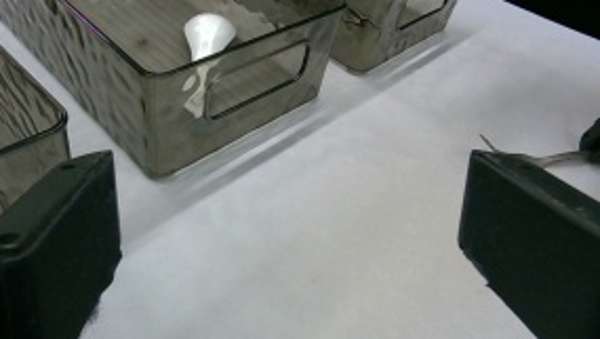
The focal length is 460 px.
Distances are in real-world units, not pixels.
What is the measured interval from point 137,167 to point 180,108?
5.7cm

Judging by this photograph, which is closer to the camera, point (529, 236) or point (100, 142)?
point (529, 236)

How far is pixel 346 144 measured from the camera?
1.044 feet

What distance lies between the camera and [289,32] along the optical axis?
0.861 feet

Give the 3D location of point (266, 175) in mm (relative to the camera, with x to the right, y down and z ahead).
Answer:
(-21, 4, 283)

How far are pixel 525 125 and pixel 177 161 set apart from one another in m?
0.27

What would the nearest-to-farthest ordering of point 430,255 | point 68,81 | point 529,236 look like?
point 529,236 → point 430,255 → point 68,81

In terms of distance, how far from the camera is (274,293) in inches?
9.09

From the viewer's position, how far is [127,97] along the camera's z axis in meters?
0.23

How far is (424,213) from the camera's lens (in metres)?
0.29

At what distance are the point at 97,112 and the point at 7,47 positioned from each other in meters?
0.12

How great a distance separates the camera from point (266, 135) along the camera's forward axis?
30.8 centimetres

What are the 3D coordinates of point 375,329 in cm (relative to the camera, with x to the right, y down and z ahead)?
(3.6, 7.7, 22.9)

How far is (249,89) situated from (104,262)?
257 millimetres

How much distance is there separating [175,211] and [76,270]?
0.591 feet

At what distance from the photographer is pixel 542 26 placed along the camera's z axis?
508 mm

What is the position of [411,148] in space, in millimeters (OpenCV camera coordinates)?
(77, -15, 329)

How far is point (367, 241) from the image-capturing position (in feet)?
0.87

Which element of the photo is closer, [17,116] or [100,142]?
[17,116]

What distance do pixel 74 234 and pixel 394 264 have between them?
0.685 feet

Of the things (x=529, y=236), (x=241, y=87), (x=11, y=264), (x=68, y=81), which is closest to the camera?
(x=11, y=264)

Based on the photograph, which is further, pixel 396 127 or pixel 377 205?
pixel 396 127

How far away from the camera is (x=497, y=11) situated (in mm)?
517
